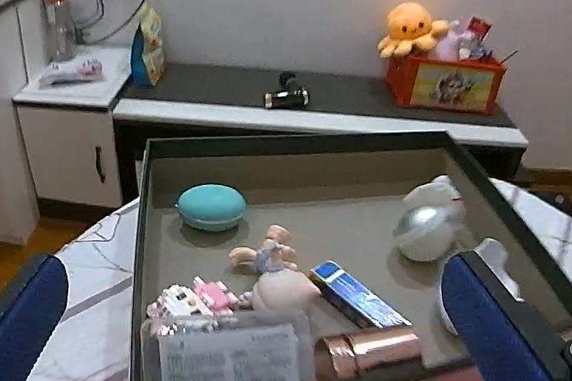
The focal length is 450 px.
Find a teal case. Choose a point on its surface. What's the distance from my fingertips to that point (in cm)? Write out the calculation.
Where the fingertips would meet: at (249, 243), depth ≈ 13.1 cm
Teal case: at (212, 205), depth ≈ 33.7 cm
Ahead = object depth - fingertip depth = 33.7 - 13.1 = 20.6 cm
Right of the fingertips ≈ -2.8 cm
Down from the fingertips ≈ 2.6 cm
Total distance = sqrt(ahead^2 + right^2 + down^2) = sqrt(20.6^2 + (-2.8)^2 + 2.6^2) = 21.0 cm
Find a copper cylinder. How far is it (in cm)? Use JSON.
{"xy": [368, 356], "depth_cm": 20.8}
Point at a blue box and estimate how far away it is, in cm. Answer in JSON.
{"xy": [357, 296], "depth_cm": 27.8}
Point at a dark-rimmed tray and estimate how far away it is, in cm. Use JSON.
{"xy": [299, 145], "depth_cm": 38.4}
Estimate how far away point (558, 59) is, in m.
1.365
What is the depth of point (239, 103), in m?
1.223
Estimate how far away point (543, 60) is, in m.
1.374
